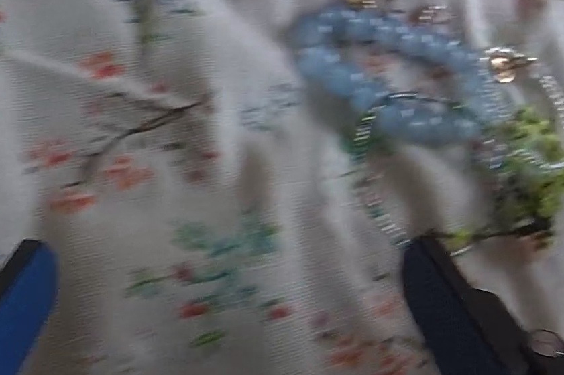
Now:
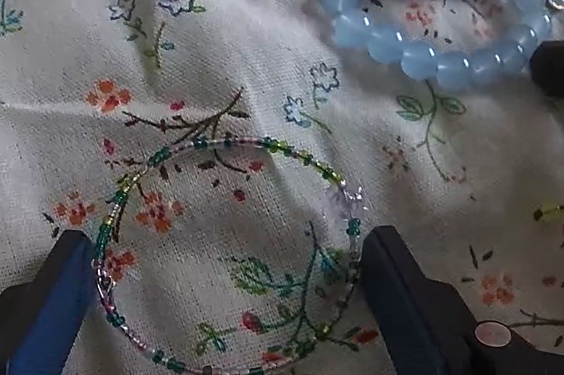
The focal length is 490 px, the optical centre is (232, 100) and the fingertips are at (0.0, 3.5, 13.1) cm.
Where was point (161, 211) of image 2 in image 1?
[124, 172]
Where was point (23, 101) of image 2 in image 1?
[26, 53]
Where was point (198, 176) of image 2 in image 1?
[162, 152]
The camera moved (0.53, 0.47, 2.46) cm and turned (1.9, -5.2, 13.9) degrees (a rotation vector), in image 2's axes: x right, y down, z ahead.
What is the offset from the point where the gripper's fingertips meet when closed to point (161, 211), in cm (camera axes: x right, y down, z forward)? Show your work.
Match in image 1: (124, 172)
Lens distortion: small
With the camera's turn undone = (124, 172) rotated by (-1.9, 5.2, -13.9) degrees = (191, 206)
Disparity in x = 191 - 161 = 30 px
Pixels from centre = 191 - 232 = -41 px
Depth = (focal length * move right - pixels from centre * move ahead) / disparity = (490 * 0.53 - (-41) * 2.46) / 30 = (259.7 - (-100.86)) / 30 = 360.56 / 30 = 12.0 cm
Right of the camera = (x - centre x) * depth / focal length = (161 - 232) * 12.0 / 490 = -1.7 cm
Down from the camera = (y - centre y) * depth / focal length = (211 - 100) * 12.0 / 490 = 2.7 cm
From the fingertips = (right, down, depth) - fingertips = (-1.7, 2.7, 12.0) - (0.0, 3.5, 13.1) = (-1.7, -0.8, -1.1) cm
Between the fingers? yes
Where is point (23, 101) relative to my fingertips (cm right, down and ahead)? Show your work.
Match in image 1: (26, 53)
Lens distortion: large, but it has little effect on this depth
With the camera's turn undone = (26, 53) rotated by (-1.9, 5.2, -13.9) degrees = (73, 114)
Disparity in x = 73 - 23 = 50 px
Pixels from centre = 73 - 232 = -159 px
Depth = (focal length * move right - pixels from centre * move ahead) / disparity = (490 * 0.53 - (-159) * 2.46) / 50 = (259.7 - (-391.14)) / 50 = 650.84 / 50 = 13.0 cm
Right of the camera: about -5.9 cm
Down from the camera: about 0.0 cm
From the fingertips = (right, down, depth) - fingertips = (-5.9, 0.0, 13.0) - (0.0, 3.5, 13.1) = (-5.9, -3.5, -0.1) cm
Between the fingers? no
